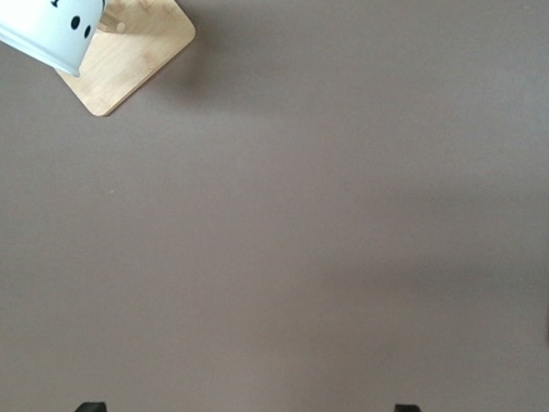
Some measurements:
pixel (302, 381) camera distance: 0.639 m
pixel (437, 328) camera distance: 0.619 m
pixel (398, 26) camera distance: 0.574 m
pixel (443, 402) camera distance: 0.632 m
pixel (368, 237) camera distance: 0.608 m
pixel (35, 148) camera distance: 0.616 m
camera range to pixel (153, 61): 0.586 m
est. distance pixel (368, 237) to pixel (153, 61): 0.334 m
